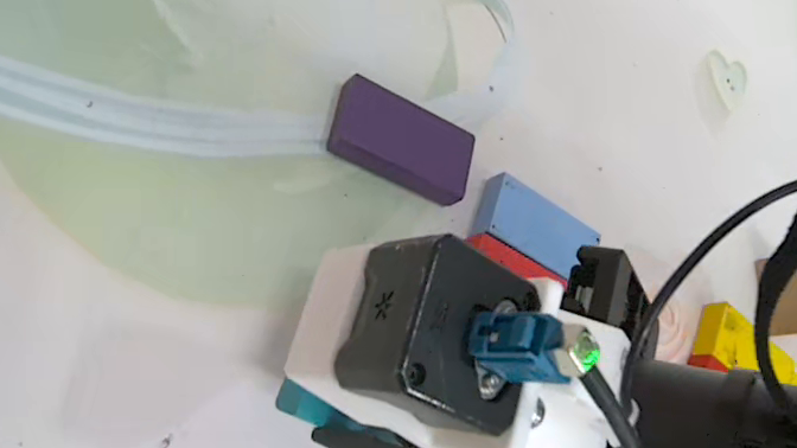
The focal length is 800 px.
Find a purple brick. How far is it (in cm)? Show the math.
Location: (406, 145)
Opposite edges: (336, 109), (468, 175)
Apparent size = √((468 - 336)² + (175 - 109)²) = 148 px
Real size ≈ 6.2 cm
Distance = focal length · real size / apparent size = 800 · 6.2 / 148 = 33.5 cm
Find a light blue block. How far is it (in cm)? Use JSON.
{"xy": [517, 213], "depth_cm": 35.4}
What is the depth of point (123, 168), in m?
0.279
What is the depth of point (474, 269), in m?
0.170
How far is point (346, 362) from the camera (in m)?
0.182
